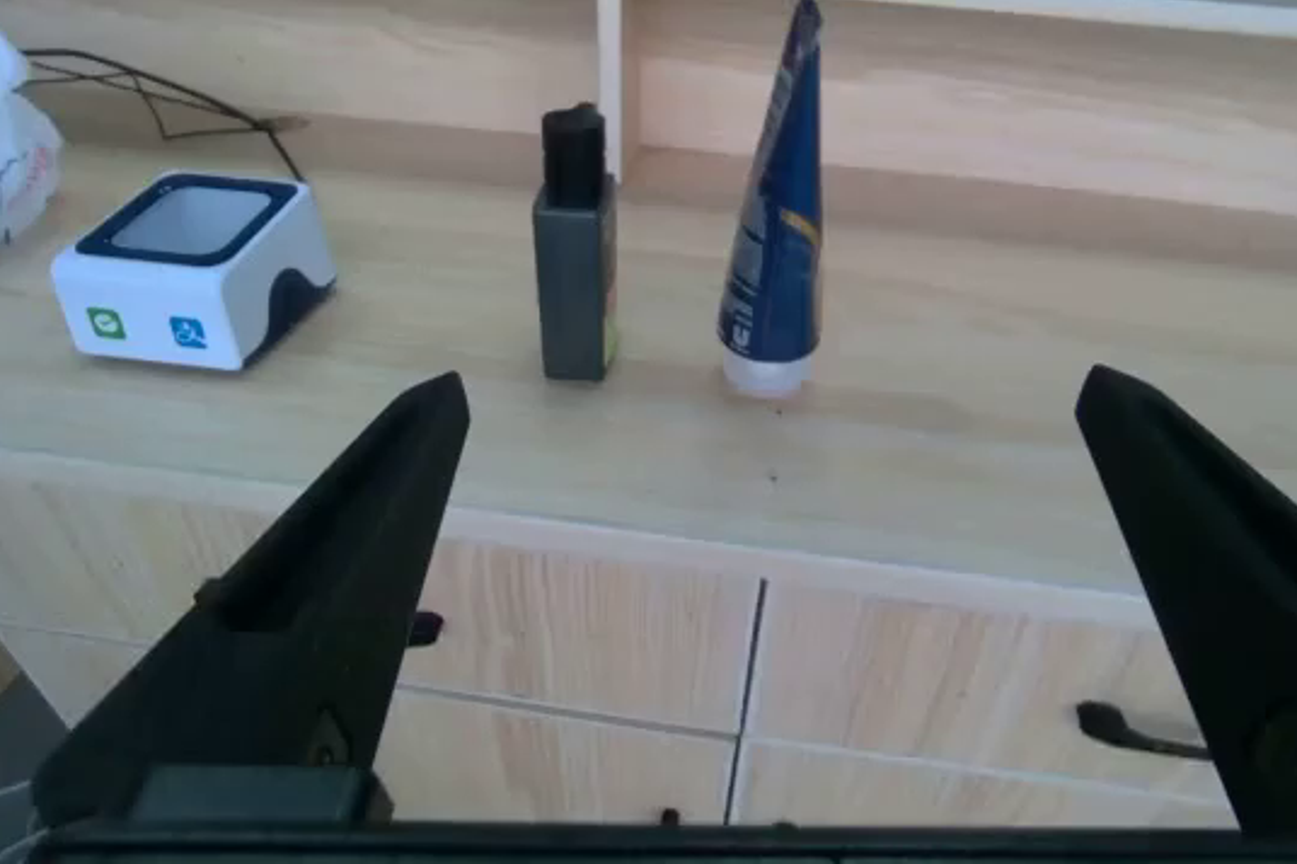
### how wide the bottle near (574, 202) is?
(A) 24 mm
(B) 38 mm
(B)

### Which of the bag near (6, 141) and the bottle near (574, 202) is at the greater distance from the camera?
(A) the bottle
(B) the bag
(B)

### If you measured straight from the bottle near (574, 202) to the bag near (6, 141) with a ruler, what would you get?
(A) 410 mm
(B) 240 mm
(A)

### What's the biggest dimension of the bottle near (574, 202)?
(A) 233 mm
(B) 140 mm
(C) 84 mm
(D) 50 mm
(B)

